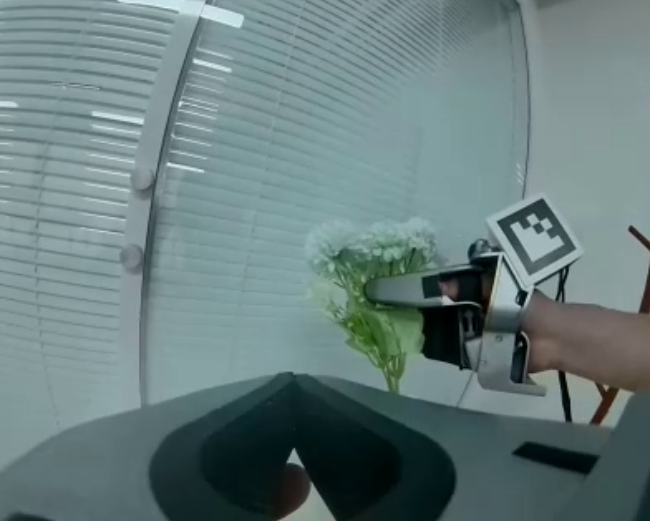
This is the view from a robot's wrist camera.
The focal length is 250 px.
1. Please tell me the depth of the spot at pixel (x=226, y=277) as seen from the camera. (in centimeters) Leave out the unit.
38.3
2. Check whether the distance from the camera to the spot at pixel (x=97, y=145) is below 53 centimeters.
Yes.
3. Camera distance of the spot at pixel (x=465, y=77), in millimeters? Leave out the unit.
556
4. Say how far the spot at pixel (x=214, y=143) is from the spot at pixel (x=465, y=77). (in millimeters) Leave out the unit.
682
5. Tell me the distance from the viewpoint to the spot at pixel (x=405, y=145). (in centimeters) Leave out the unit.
49.6
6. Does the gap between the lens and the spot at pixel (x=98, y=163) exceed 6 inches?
Yes.
